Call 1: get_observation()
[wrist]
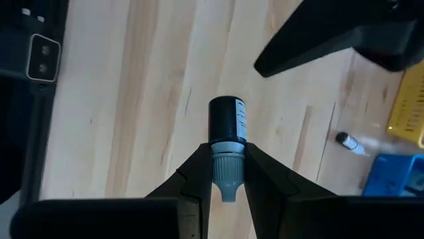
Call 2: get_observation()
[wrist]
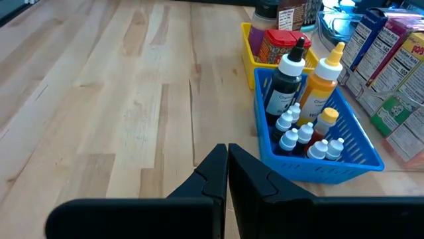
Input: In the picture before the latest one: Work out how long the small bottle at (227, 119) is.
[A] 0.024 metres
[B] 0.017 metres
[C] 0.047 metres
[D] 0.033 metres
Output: C
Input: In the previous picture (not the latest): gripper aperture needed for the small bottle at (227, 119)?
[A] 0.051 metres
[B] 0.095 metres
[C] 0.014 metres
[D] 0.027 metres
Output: C
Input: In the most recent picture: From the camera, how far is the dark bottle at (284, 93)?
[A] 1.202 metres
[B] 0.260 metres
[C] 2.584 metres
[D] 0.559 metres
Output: B
